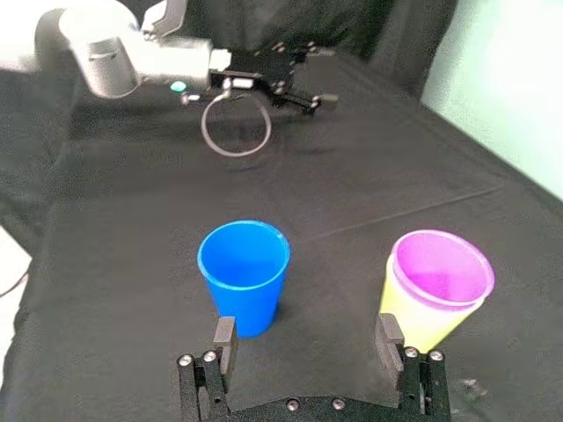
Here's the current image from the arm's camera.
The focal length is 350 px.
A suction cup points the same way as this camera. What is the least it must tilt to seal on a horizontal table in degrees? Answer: 48 deg
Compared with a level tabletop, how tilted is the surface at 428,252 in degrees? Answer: 80 deg
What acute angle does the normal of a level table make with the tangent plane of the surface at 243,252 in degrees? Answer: 7 deg
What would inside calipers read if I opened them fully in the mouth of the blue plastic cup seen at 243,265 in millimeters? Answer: 60 millimeters
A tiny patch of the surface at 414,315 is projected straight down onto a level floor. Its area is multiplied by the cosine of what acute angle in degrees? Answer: 84 deg
